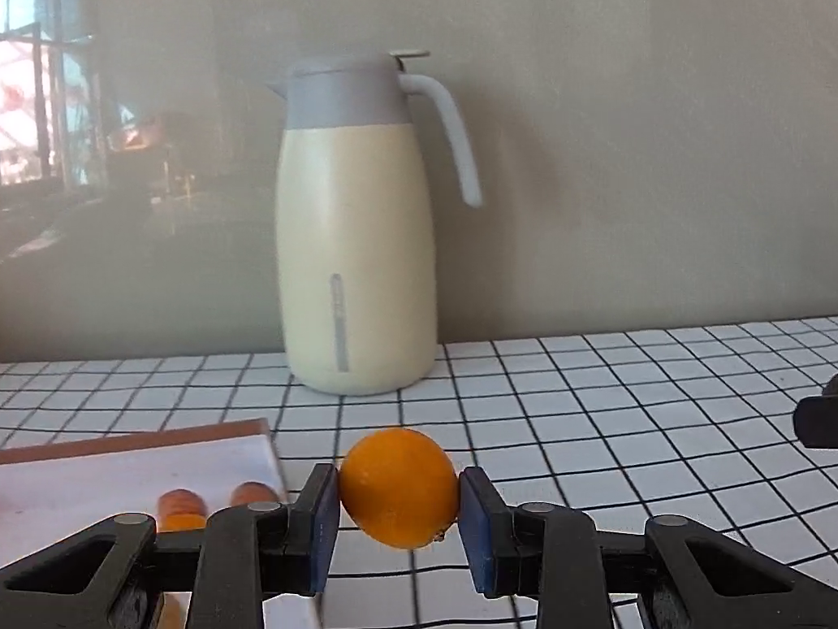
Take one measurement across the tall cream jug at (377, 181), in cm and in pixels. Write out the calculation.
Actual size ~ 27.0 cm
Edge pixels: (375, 54), (382, 391)
Size in the image = sqrt((382 - 375)**2 + (391 - 54)**2) = 337 px
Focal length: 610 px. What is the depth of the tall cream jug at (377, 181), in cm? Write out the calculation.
Distance from the camera = focal length * actual size / size in the image = 610 * 27.0 / 337 = 48.9 cm
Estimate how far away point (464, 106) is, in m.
0.566
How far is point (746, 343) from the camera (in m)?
0.558
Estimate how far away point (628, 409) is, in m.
0.456
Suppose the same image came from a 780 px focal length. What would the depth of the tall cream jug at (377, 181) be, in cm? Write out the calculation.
Distance from the camera = focal length * actual size / size in the image = 780 * 27.0 / 337 = 62.5 cm
